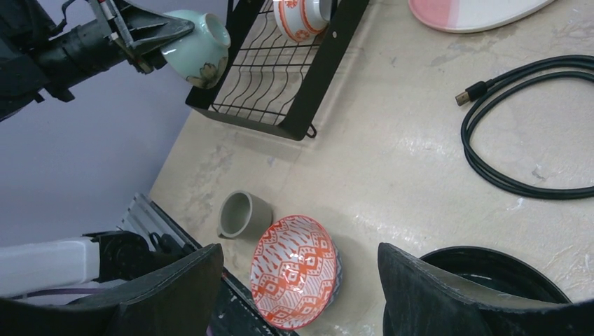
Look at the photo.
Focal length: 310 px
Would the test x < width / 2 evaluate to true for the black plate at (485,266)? No
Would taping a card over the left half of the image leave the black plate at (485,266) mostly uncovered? Yes
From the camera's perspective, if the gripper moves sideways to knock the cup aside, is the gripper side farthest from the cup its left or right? Right
